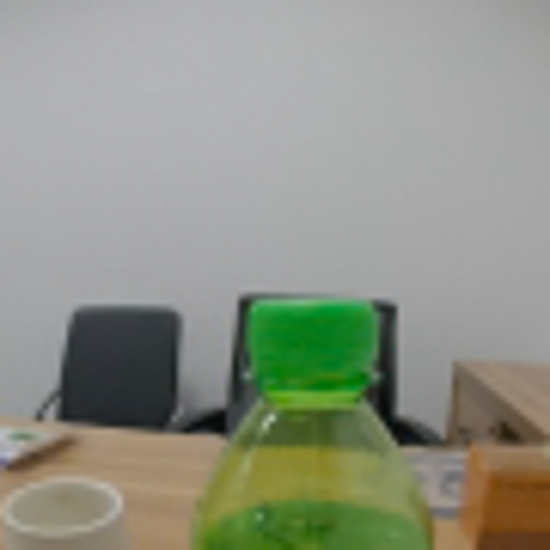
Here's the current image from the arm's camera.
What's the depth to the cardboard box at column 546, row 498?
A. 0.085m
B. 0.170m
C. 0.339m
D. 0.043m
C. 0.339m
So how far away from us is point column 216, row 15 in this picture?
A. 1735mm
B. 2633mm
A. 1735mm
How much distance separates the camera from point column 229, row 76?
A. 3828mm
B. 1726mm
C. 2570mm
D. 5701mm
B. 1726mm
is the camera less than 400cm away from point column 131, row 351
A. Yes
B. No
A. Yes
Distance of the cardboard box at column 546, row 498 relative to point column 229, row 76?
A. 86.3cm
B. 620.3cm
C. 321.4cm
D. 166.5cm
D. 166.5cm
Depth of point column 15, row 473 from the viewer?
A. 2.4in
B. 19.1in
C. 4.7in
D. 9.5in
B. 19.1in
